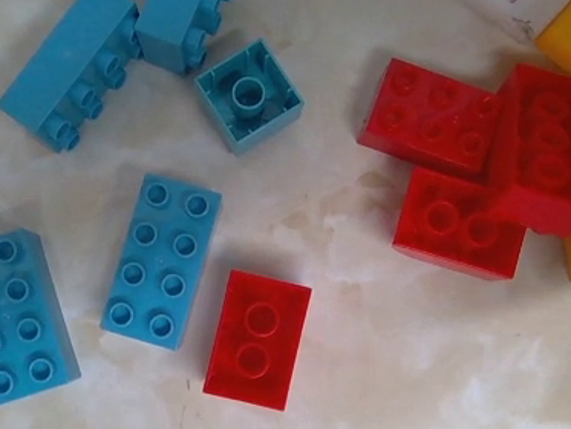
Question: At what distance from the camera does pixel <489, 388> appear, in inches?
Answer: 9.9 in

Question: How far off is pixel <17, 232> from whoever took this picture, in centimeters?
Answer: 22.8 cm

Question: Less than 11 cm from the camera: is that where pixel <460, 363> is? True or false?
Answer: false

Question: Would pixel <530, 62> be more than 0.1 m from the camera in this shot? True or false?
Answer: true

